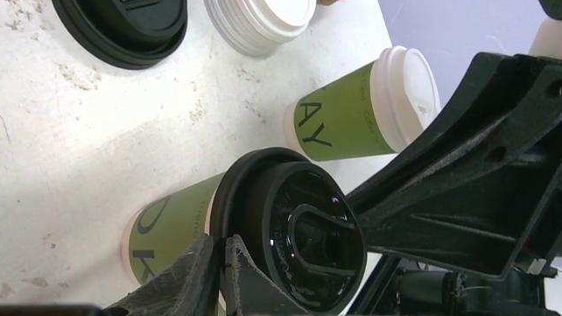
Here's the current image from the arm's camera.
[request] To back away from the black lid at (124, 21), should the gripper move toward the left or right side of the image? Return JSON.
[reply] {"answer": "right"}
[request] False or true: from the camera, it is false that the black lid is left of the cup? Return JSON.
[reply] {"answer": "false"}
